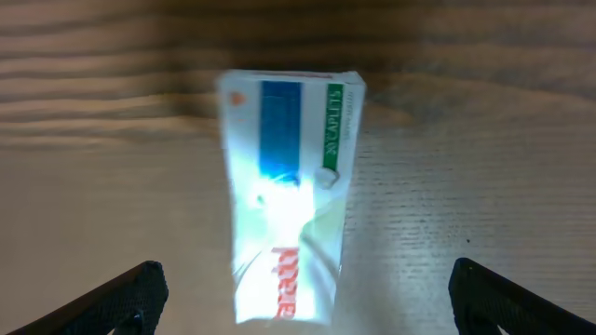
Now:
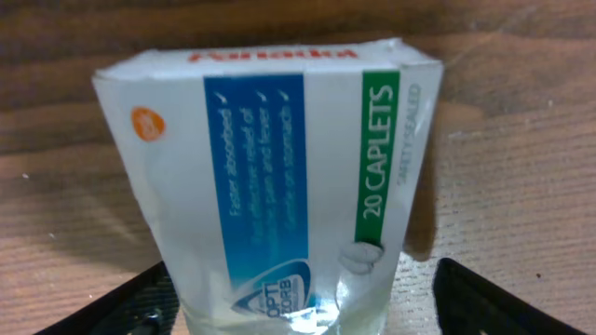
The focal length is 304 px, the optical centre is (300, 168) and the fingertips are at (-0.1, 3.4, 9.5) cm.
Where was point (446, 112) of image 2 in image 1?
[392, 116]
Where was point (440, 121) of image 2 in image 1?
[389, 121]
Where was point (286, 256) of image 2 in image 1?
[288, 169]
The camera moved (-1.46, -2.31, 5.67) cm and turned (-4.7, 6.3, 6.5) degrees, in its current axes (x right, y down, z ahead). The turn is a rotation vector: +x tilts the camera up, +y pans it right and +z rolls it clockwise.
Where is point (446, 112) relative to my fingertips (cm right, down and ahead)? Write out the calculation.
Same point in image 1: (392, 116)
Lens distortion: small
With the camera's turn undone = (392, 116) rotated by (4.7, -6.3, -6.5) degrees = (350, 83)
Disparity in x = 350 - 446 = -96 px
Pixels from centre = 350 - 300 = 50 px
Depth = (focal length * move right - pixels from centre * move ahead) / disparity = (304 * (-1.46) - 50 * 5.67) / (-96) = (-443.84 - 283.5) / (-96) = -727.34 / (-96) = 7.6 cm
Right of the camera = (x - centre x) * depth / focal length = (446 - 300) * 7.6 / 304 = 3.6 cm
Down from the camera = (y - centre y) * depth / focal length = (112 - 168) * 7.6 / 304 = -1.4 cm
Offset = (right, down, depth) - fingertips = (3.6, -1.4, 7.6) - (-0.1, 3.4, 9.5) = (3.7, -4.8, -1.9) cm
If I closed now, would that point be between the fingertips? no
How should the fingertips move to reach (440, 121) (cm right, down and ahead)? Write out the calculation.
Same point in image 1: (389, 121)
Lens distortion: small
With the camera's turn undone = (389, 121) rotated by (4.7, -6.3, -6.5) degrees = (348, 89)
Disparity in x = 348 - 440 = -92 px
Pixels from centre = 348 - 300 = 48 px
Depth = (focal length * move right - pixels from centre * move ahead) / disparity = (304 * (-1.46) - 48 * 5.67) / (-92) = (-443.84 - 272.16) / (-92) = -716 / (-92) = 7.8 cm
Right of the camera = (x - centre x) * depth / focal length = (440 - 300) * 7.8 / 304 = 3.6 cm
Down from the camera = (y - centre y) * depth / focal length = (121 - 168) * 7.8 / 304 = -1.2 cm
Offset = (right, down, depth) - fingertips = (3.6, -1.2, 7.8) - (-0.1, 3.4, 9.5) = (3.7, -4.6, -1.7) cm
If I closed now, would that point be between the fingertips? no
